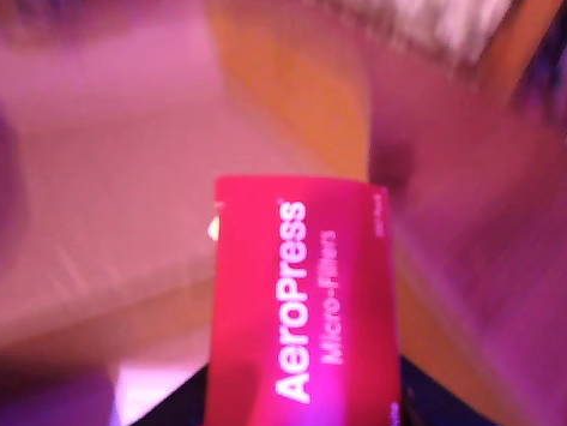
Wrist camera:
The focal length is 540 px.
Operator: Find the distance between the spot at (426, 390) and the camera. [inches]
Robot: The camera is 3.9 in from the spot at (426, 390).
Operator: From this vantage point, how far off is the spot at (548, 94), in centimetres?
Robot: 49.1 cm.
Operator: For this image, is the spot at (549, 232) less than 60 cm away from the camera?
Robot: Yes
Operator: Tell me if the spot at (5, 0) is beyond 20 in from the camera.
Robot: No
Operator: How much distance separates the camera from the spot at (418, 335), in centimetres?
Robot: 25.8 cm, roughly.
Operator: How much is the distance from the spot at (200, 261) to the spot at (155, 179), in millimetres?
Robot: Somewhere around 85 mm.
